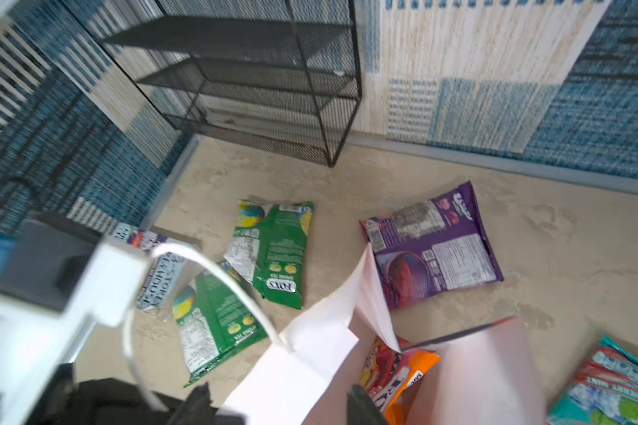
If this picture were projected onto a translucent screen, which side would the purple pouch located at (x=429, y=242) be on for someone watching from behind it: left or right? Answer in JSON.
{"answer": "left"}

To keep a tool well away from the purple pouch located at (x=429, y=242), on which side of the green pouch located at (x=266, y=253) should it wait, left or right in the image? Answer in JSON.
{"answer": "left"}

